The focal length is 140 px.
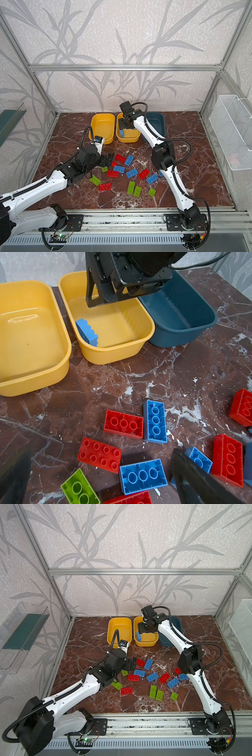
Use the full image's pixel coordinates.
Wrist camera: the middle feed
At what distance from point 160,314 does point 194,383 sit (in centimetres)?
20.6

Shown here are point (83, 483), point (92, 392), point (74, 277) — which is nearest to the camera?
point (83, 483)

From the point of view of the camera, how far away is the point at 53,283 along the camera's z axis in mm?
412

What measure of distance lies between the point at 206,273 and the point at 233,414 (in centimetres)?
55.6

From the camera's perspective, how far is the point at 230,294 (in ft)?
1.88

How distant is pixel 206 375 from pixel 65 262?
18.82 inches

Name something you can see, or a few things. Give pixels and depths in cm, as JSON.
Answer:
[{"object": "blue brick", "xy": [142, 476], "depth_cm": 21.8}, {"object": "red brick", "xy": [99, 455], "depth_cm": 21.2}]

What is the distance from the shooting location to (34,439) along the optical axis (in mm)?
210

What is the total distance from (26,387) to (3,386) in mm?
39

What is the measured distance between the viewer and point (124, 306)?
0.37 metres

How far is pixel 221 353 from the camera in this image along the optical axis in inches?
16.23

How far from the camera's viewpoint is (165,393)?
31.6 centimetres

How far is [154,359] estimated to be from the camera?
0.35 m

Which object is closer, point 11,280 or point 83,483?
point 83,483

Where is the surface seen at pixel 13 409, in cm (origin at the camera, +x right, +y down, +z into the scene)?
(-20.1, 5.2, 22.1)

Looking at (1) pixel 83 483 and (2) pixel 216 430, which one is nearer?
(1) pixel 83 483

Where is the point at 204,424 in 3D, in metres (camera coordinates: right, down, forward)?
(0.146, 0.083, 0.305)

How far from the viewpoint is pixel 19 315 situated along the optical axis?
309 millimetres
